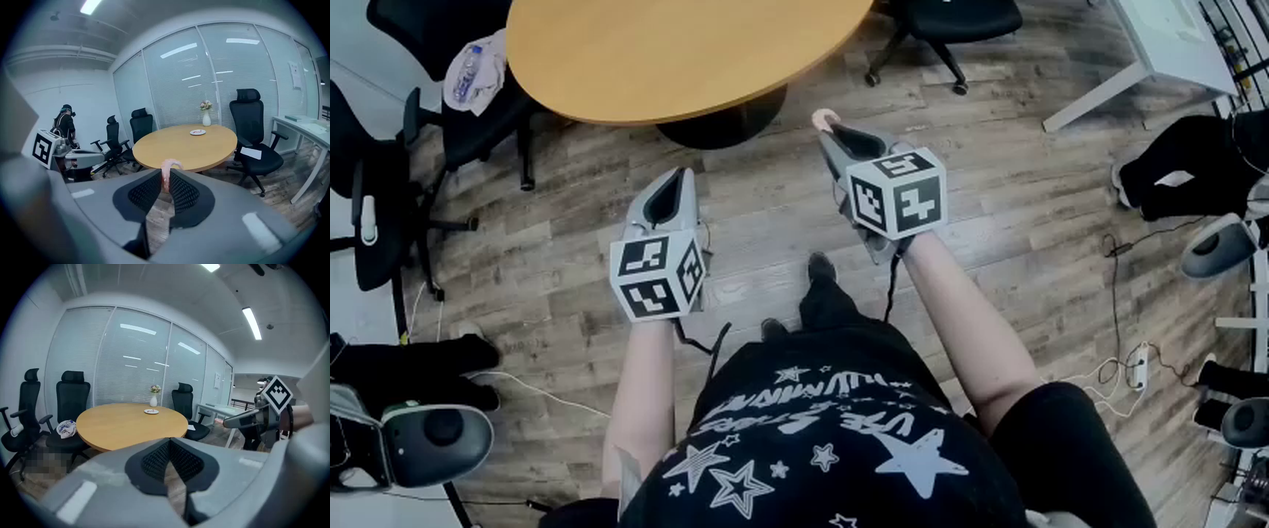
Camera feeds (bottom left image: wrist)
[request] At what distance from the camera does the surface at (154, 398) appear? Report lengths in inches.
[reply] Around 40.7 in.
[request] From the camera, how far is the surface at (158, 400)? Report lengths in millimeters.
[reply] Around 1311 mm.
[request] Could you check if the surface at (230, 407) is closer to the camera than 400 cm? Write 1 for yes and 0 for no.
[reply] 1
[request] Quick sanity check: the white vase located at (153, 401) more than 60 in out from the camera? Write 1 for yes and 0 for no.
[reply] 0
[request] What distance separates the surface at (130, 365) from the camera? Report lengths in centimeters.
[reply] Around 104.1 cm.
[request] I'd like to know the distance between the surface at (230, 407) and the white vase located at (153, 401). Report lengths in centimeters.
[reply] Around 179.0 cm.
